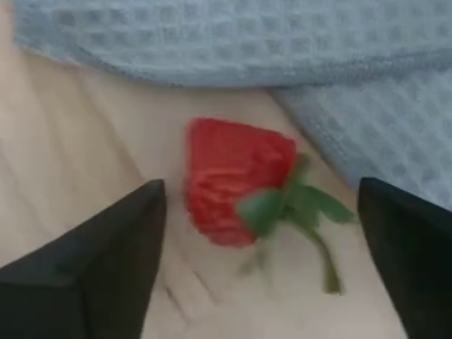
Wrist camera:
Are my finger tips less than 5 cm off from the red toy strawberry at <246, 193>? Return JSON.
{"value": true}

